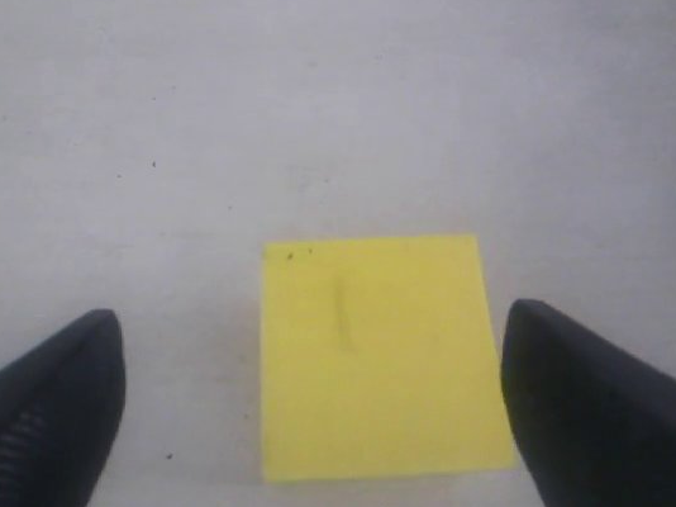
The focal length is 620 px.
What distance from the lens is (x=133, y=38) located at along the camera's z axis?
26.8 centimetres

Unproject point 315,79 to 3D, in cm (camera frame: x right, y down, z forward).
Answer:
(-1.0, -7.6, 26.6)

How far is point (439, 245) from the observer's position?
0.548 ft

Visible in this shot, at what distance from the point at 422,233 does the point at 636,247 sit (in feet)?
0.267

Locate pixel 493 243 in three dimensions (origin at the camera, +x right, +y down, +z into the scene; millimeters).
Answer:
(59, -4, 241)

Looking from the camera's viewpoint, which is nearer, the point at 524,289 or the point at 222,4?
the point at 524,289

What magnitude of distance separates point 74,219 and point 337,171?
103 millimetres

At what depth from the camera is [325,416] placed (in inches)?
5.91

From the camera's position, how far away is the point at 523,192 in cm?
25.1

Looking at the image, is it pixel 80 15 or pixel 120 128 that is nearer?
pixel 120 128

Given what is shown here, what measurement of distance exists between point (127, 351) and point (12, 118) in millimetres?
180

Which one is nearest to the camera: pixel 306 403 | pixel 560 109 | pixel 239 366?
pixel 306 403

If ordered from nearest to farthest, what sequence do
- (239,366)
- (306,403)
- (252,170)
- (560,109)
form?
(306,403) < (239,366) < (252,170) < (560,109)

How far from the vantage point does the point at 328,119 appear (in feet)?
0.847

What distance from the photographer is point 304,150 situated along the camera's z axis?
0.825 ft

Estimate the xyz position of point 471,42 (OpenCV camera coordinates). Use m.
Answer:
(0.060, -0.095, 0.279)

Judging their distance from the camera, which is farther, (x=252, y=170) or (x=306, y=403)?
(x=252, y=170)

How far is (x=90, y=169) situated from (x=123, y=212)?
2.4 centimetres

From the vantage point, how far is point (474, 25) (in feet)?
0.928

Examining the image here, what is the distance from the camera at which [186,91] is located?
25.9 cm

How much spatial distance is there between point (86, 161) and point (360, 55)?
0.125m

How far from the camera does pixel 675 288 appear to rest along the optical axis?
239 mm

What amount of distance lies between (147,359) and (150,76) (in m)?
0.121
